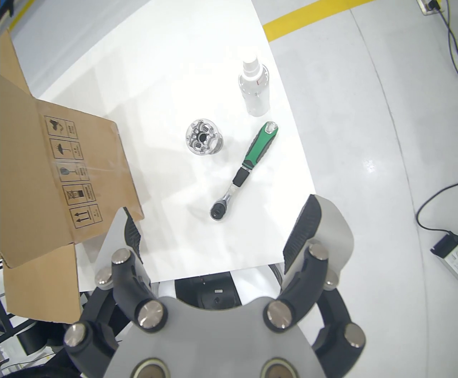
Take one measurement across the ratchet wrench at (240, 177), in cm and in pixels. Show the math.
Real size ≈ 20.1 cm
Opposite edges: (215, 219), (274, 122)
Size in pixels = √((274 − 215)² + (219 − 122)²) = 114 px
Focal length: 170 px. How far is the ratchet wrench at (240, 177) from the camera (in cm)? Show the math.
Depth = focal length × real size ÷ size in pixels = 170 × 20.1 ÷ 114 = 30.0 cm
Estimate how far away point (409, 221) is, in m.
0.75
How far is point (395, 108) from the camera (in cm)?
71.8
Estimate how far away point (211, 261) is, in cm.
37.4
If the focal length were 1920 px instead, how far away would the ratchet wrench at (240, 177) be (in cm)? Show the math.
Depth = focal length × real size ÷ size in pixels = 1920 × 20.1 ÷ 114 = 338.5 cm
